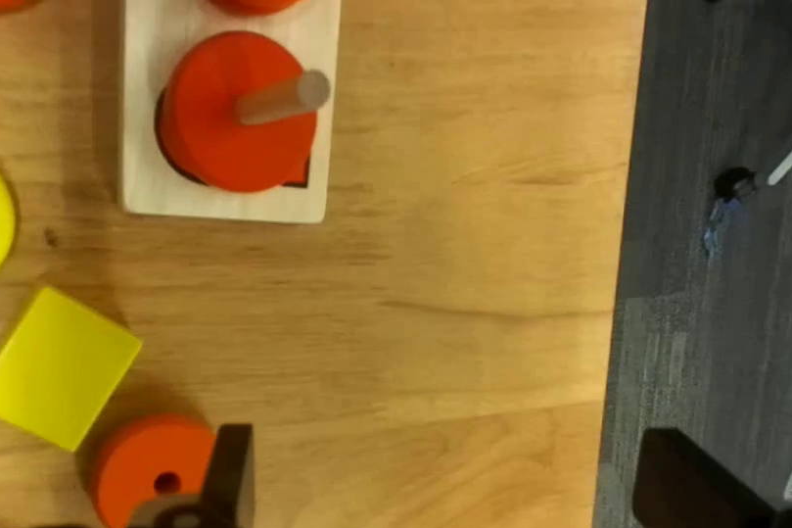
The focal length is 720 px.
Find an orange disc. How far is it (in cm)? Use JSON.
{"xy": [243, 158], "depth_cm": 17.1}
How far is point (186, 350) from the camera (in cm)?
19.9
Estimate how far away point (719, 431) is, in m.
1.64
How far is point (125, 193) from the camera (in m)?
0.17
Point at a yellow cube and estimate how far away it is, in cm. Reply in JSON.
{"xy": [69, 351], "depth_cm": 16.9}
